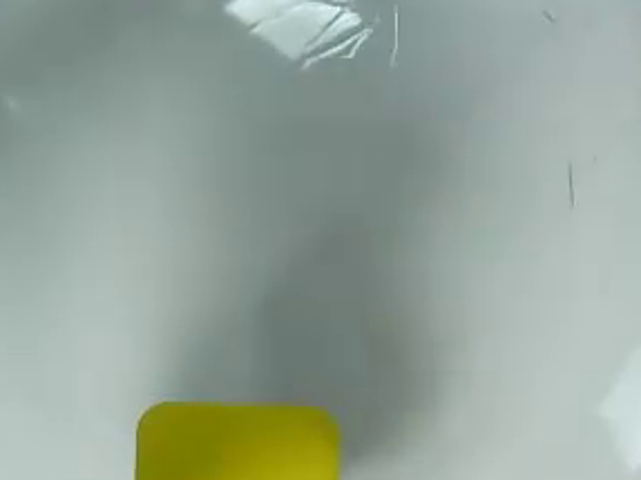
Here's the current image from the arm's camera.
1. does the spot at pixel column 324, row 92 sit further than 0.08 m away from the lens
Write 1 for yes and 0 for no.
1
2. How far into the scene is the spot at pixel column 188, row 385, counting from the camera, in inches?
about 6.2 in
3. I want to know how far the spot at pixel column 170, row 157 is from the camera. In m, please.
about 0.183 m
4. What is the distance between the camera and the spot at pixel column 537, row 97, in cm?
about 23.0 cm
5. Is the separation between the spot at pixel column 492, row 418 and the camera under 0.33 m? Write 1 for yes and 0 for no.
1
